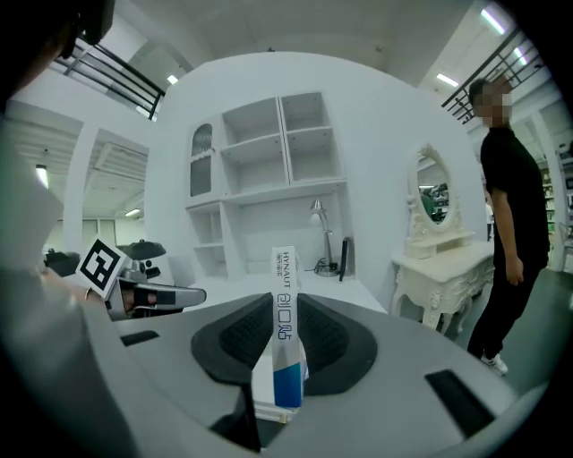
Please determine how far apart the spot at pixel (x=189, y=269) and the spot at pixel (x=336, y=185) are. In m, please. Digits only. 1.323
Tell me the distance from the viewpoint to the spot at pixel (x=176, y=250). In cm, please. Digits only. 104.0
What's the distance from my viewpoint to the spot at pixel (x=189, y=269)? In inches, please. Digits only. 40.4
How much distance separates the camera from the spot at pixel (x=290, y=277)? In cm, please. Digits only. 11.2
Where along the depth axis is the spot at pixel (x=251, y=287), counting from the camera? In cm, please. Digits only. 70.2
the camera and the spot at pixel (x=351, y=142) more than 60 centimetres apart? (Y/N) Y.
